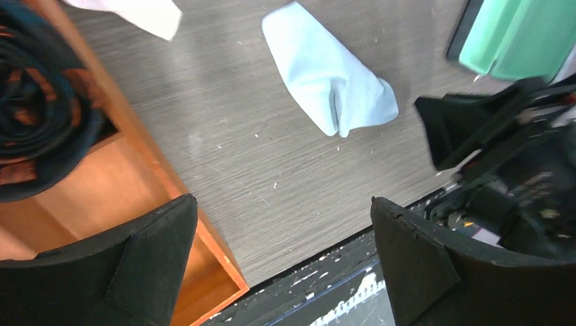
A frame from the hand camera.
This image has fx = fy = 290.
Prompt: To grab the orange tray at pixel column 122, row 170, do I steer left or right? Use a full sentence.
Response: Measured against the claw, the orange tray at pixel column 122, row 170 lies left.

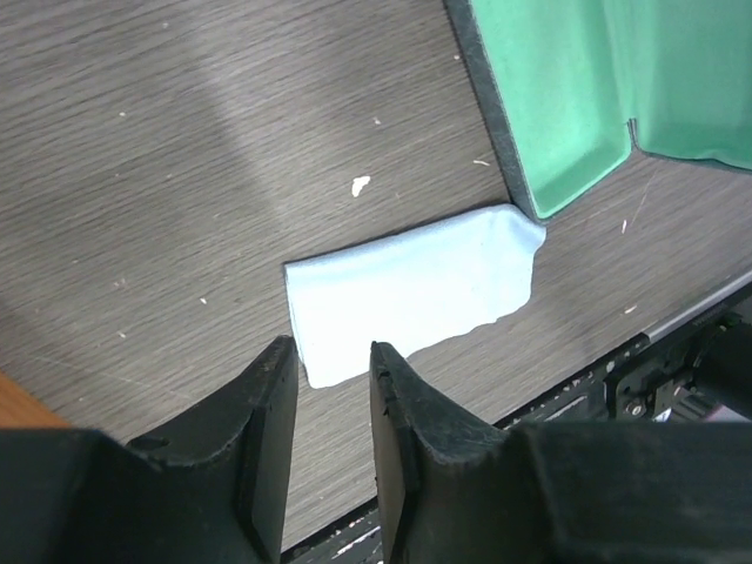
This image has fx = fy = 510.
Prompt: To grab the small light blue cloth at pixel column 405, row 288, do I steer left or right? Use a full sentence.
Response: Measured against the claw, the small light blue cloth at pixel column 405, row 288 lies right.

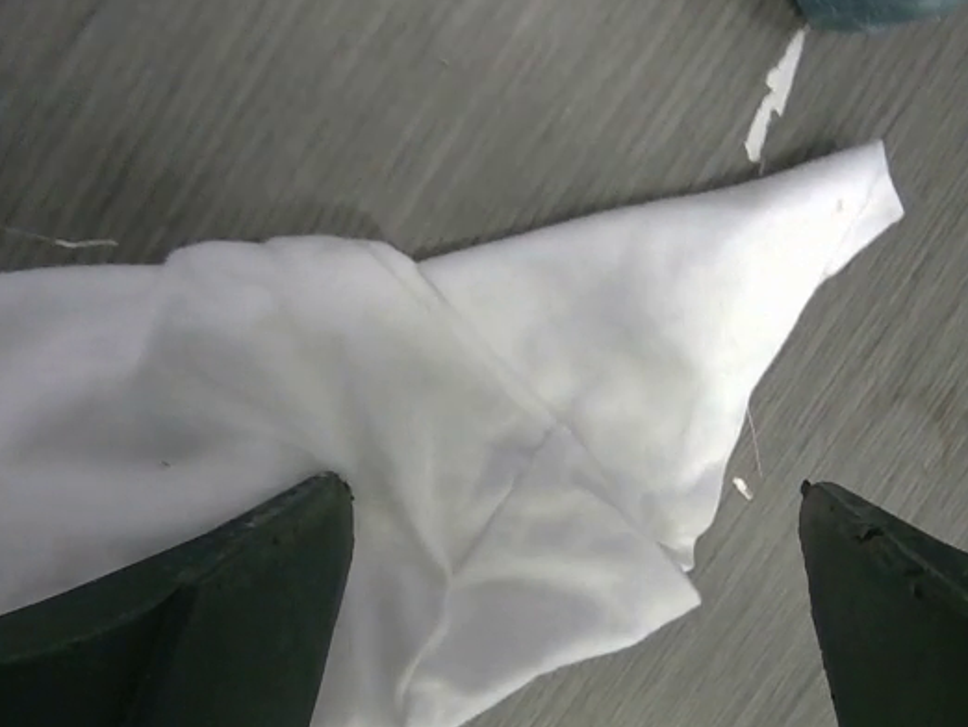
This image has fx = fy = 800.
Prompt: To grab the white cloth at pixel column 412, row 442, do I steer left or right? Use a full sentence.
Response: Measured against the claw, the white cloth at pixel column 412, row 442 lies left.

